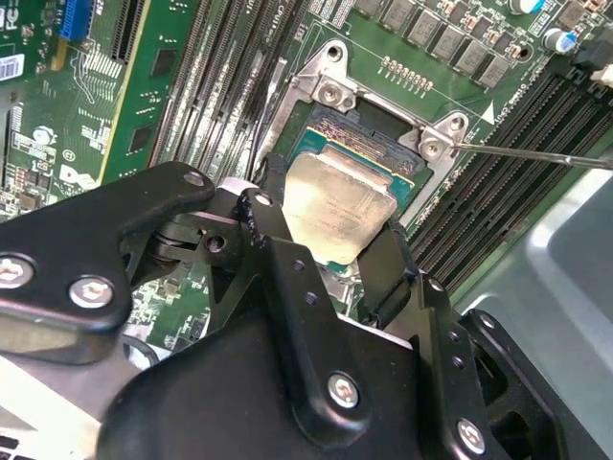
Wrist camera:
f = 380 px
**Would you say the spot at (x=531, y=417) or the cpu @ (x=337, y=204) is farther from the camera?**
cpu @ (x=337, y=204)

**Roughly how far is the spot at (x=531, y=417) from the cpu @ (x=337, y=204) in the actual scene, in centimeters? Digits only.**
8.6

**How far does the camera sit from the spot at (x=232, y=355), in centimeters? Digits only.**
6.5

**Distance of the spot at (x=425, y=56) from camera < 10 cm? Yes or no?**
No.

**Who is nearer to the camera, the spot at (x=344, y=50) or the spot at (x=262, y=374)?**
spot at (x=262, y=374)

